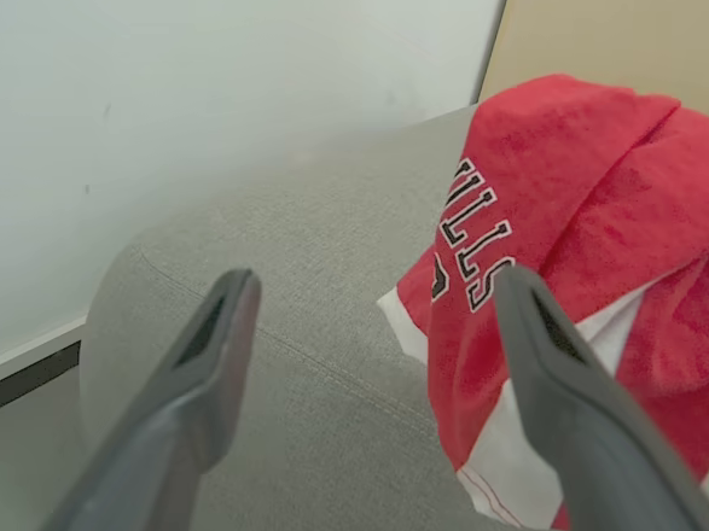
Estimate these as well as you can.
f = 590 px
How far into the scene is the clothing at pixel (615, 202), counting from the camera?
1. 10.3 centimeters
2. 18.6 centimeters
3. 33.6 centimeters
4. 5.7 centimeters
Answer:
2
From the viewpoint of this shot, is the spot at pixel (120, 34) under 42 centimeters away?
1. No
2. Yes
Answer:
1
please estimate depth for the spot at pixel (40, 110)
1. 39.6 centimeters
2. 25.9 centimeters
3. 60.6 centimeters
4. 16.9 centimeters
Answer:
3
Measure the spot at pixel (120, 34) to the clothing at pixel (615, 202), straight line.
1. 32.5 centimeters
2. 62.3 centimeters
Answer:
2
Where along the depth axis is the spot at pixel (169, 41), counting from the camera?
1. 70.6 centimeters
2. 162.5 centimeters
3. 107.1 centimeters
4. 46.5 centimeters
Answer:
1
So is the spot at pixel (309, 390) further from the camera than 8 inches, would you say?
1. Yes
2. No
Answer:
1
